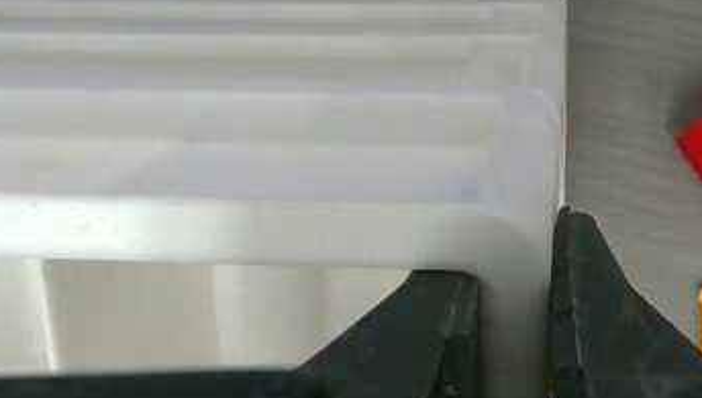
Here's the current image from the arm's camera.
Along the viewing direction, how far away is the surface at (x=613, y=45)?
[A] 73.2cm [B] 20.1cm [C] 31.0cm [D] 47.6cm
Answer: D
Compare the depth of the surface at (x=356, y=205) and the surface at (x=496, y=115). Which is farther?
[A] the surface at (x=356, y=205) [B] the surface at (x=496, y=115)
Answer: B
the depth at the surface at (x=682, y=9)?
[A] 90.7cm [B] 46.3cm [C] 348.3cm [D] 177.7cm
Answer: B
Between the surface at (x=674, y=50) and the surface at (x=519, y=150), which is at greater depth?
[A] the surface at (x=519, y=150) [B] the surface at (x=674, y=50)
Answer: B
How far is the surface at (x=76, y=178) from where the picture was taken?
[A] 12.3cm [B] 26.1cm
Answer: A
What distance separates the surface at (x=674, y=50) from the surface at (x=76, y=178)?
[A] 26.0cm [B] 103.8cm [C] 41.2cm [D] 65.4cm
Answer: C
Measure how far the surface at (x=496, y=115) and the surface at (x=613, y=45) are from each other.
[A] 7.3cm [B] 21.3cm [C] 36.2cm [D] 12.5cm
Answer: C
